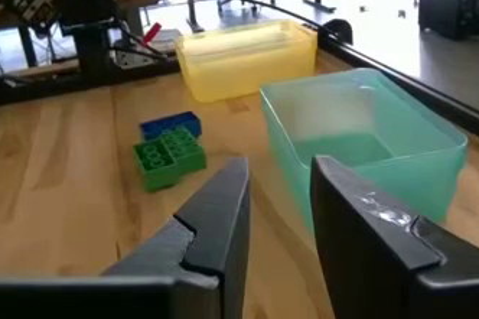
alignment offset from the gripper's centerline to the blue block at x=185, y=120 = 7.9cm left, 14.8cm down
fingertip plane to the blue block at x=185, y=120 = 39.1cm
